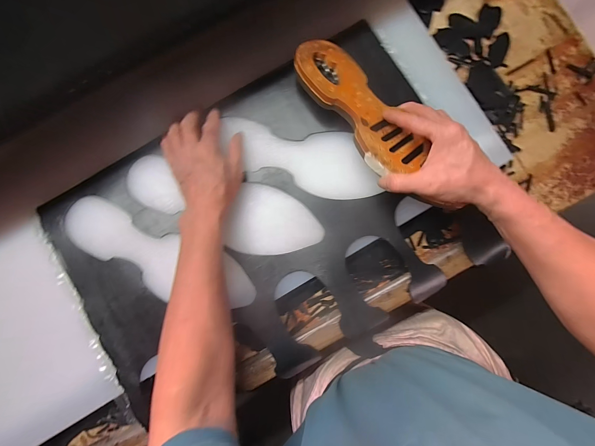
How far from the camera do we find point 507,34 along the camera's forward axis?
428 millimetres

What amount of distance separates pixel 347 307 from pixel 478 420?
0.18m

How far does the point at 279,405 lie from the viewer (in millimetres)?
517

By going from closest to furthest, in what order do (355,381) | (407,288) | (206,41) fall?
(355,381), (407,288), (206,41)

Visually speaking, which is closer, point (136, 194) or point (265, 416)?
point (136, 194)

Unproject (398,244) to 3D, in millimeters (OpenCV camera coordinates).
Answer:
(144, 30, 382)

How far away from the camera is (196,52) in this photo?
47.5cm

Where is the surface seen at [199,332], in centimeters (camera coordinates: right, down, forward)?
(-10.7, 12.0, 29.5)

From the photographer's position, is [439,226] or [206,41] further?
[206,41]

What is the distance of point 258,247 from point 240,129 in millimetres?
176

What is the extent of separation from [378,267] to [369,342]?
0.12 m

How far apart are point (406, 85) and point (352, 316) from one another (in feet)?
1.15

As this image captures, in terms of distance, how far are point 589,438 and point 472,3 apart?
56.8cm

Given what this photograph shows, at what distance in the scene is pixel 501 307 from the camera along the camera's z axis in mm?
452

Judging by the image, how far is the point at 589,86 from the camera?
421mm

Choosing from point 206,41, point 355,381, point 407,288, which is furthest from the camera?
point 206,41

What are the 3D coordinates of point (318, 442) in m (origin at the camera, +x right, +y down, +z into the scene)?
(0.020, 0.208, 0.255)

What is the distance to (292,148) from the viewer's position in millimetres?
399

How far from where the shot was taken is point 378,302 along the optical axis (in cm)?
38.5

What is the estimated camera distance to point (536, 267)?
11.66 inches

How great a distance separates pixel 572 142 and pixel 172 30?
67.6cm

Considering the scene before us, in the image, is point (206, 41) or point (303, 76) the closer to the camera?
point (303, 76)

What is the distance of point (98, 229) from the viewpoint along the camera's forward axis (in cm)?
39.3
